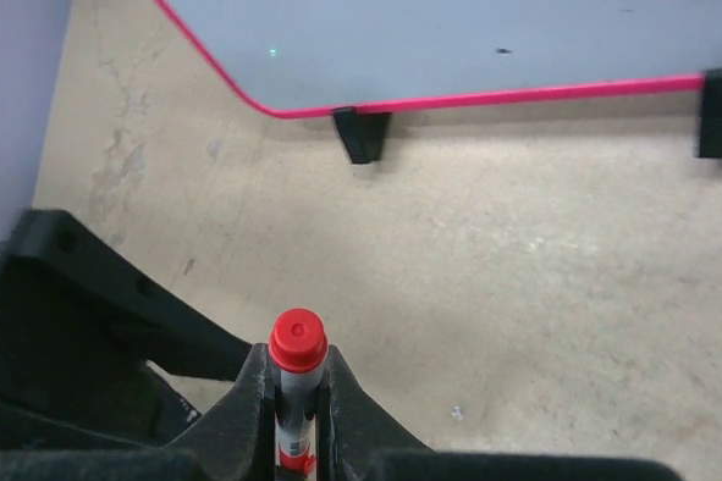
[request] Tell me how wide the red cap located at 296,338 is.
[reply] 1.1 cm, roughly.
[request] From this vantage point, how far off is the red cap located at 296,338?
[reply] Approximately 10.0 cm.
